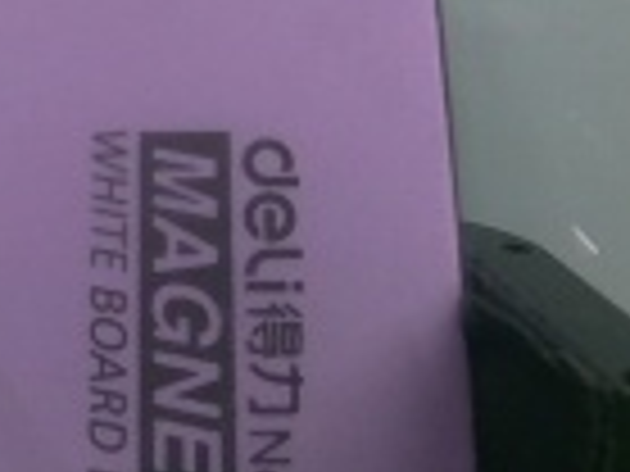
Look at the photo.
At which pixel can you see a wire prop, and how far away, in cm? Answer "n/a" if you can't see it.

n/a

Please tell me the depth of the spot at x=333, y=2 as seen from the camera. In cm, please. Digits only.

8.8

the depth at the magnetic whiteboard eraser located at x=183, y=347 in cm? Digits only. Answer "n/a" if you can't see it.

7.8

